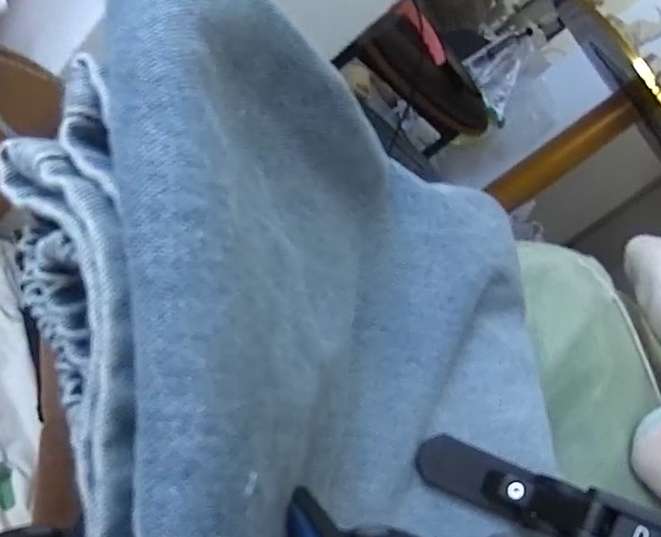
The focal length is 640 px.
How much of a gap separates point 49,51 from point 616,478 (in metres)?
0.608

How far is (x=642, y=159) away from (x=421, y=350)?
9.263 feet

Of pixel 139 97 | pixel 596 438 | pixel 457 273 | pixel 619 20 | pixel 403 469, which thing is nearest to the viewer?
pixel 139 97

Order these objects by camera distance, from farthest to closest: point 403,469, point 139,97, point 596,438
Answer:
point 596,438
point 403,469
point 139,97

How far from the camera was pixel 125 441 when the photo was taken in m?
0.100

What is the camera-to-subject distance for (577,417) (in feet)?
1.573

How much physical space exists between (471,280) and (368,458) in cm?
7.2

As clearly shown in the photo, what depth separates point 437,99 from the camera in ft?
3.077

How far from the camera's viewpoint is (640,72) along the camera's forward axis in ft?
2.918

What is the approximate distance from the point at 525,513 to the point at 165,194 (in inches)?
5.66

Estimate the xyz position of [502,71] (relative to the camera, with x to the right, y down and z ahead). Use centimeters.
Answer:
(64.2, -71.6, 218.7)

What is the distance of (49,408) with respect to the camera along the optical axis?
46.5 cm

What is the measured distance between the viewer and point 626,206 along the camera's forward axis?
2820mm

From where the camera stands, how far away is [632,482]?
1.436 ft

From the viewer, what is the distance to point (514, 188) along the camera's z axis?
1.261 metres

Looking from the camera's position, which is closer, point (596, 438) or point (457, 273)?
point (457, 273)

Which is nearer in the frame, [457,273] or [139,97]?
[139,97]

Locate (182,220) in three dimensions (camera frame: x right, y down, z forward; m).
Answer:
(-0.025, -0.008, 0.105)

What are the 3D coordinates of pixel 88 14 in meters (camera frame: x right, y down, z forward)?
(-0.202, -0.232, 0.504)

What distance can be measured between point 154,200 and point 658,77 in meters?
1.016

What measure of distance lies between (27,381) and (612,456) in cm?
51.8

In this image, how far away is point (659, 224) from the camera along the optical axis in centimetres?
268.2
